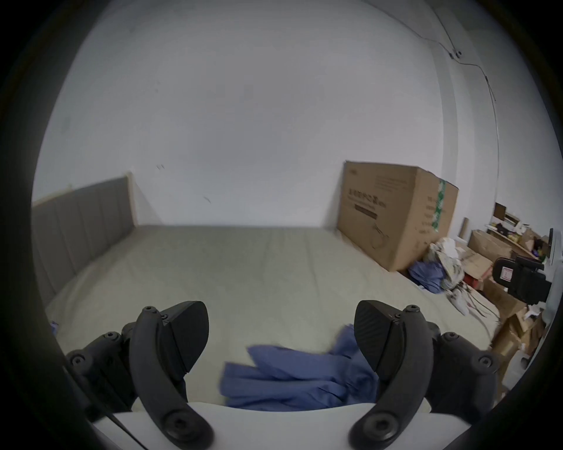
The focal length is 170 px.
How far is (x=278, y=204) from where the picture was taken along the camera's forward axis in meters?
1.103

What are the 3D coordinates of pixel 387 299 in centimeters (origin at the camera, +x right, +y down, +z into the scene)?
(38.7, 27.2, 49.2)

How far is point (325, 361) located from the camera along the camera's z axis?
0.936ft

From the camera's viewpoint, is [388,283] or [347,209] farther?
[347,209]

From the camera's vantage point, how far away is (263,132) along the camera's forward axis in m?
0.922

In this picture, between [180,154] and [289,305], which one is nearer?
[289,305]

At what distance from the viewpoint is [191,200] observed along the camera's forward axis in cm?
97.9

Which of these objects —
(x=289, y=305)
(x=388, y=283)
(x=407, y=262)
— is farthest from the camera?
(x=407, y=262)

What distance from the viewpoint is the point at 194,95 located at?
0.736 metres

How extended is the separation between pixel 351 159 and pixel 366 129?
29.3cm

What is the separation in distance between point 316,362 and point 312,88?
1.359m

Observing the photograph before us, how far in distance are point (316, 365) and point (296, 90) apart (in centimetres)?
131.9

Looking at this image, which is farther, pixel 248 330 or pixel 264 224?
pixel 264 224

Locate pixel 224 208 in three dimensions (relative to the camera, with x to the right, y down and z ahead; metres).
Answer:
(-0.378, -0.111, 1.042)

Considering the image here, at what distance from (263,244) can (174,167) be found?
758 millimetres

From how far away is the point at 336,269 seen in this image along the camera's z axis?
68.1cm

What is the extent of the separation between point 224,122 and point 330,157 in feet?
2.417

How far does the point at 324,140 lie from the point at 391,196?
1.937ft

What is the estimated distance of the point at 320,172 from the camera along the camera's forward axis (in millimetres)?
1080

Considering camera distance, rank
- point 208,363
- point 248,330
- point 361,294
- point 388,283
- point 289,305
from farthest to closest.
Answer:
point 388,283 → point 361,294 → point 289,305 → point 248,330 → point 208,363

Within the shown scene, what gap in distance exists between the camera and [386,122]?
100.7 centimetres

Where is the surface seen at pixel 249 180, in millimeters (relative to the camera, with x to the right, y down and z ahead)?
(-206, -285, 1013)

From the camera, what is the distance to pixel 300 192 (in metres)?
1.104
